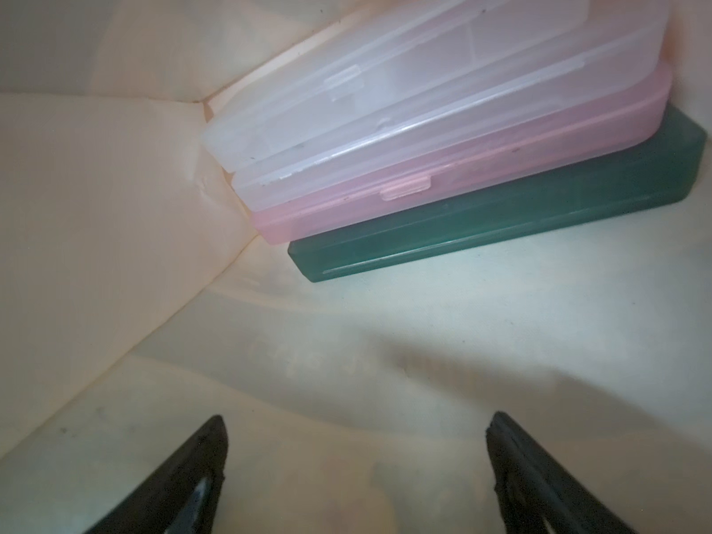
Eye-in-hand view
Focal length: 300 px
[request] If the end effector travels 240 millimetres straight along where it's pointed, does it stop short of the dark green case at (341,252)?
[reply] no
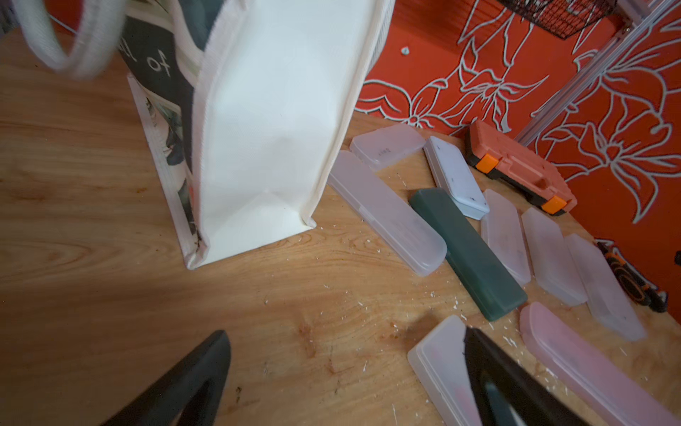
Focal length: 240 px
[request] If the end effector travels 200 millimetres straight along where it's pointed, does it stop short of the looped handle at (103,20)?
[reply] no
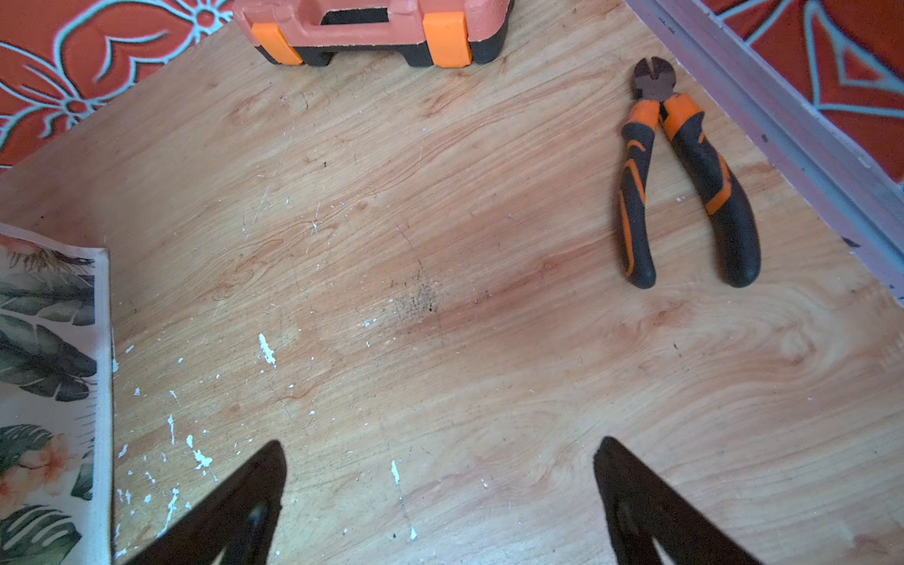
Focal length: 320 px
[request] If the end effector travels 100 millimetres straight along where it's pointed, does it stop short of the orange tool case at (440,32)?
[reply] yes
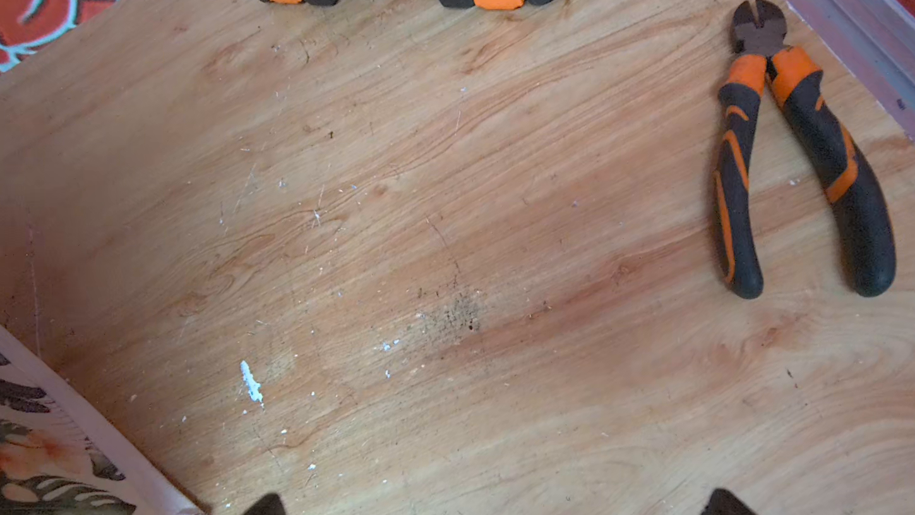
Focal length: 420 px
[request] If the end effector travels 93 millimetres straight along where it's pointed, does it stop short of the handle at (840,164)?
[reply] yes
